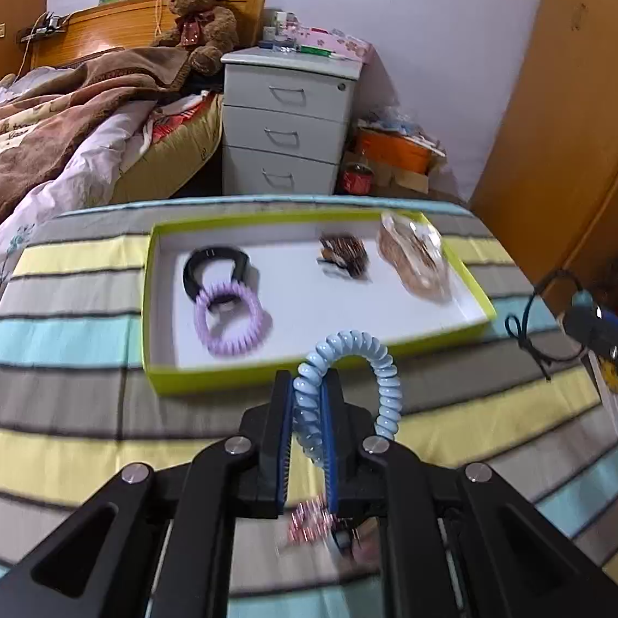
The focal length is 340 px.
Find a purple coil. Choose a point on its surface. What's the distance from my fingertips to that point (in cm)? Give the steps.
Where the fingertips would meet: pixel (303, 380), depth ≈ 13.1 cm
Purple coil: pixel (220, 346), depth ≈ 22.9 cm
Forward = object depth - fingertip depth = 22.9 - 13.1 = 9.8 cm
Right of the fingertips ≈ -5.9 cm
Down from the fingertips ≈ 0.3 cm
Distance = √(forward² + right² + down²) = √(9.8² + (-5.9)² + 0.3²) = 11.4 cm
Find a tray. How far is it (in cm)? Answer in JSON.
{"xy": [310, 304], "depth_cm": 27.6}
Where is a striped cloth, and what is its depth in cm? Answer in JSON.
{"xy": [62, 408], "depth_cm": 17.9}
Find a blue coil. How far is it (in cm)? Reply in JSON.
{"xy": [341, 344], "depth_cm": 12.1}
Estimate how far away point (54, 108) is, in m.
0.678
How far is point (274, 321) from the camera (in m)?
0.258
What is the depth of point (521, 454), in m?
0.202
